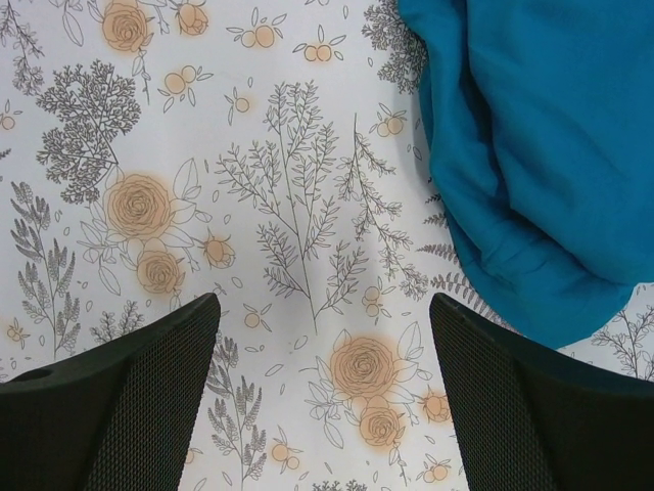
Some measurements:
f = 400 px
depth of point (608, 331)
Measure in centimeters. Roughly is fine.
It's about 26 centimeters away.
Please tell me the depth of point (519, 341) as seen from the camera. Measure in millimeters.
Point (519, 341) sits about 98 millimeters away.
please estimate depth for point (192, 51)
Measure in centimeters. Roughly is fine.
Point (192, 51) sits about 24 centimeters away.
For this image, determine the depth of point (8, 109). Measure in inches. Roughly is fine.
Maybe 9 inches.
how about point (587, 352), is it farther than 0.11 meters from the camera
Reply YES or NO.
YES
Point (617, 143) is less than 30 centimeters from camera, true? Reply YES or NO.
YES
